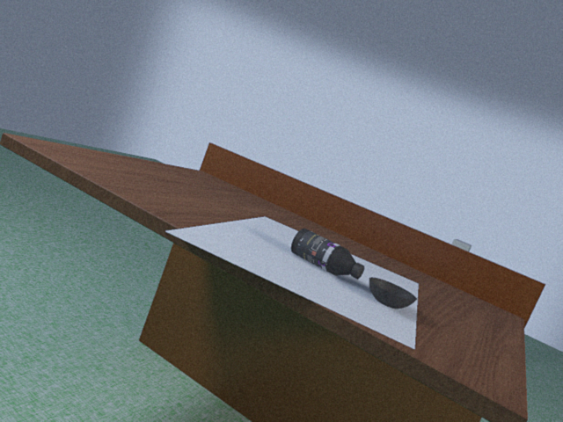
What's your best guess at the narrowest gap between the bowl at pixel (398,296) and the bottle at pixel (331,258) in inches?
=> 1 inch
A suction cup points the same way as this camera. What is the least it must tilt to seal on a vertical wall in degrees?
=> 8 deg
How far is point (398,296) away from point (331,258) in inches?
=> 6 inches
